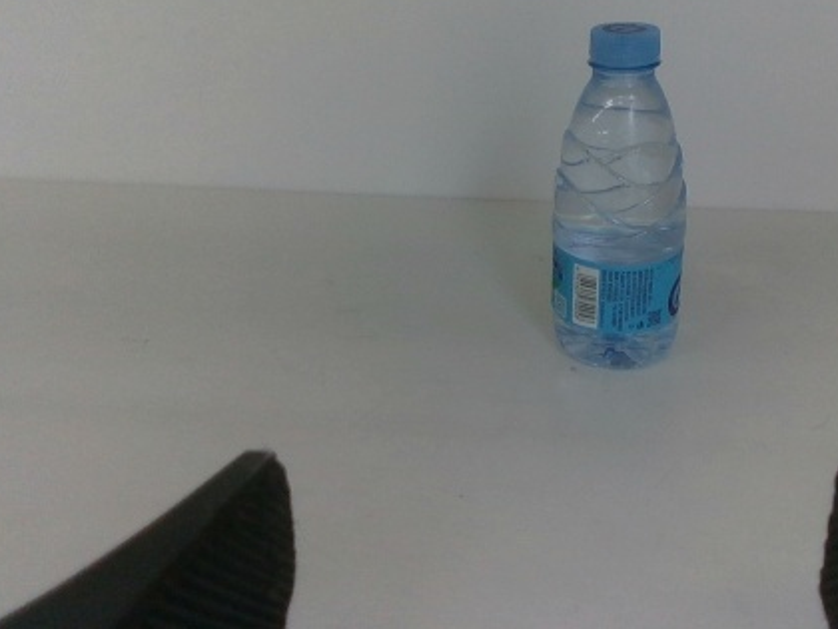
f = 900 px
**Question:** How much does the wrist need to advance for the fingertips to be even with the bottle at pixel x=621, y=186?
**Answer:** 297 mm

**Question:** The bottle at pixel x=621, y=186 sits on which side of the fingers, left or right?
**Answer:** right

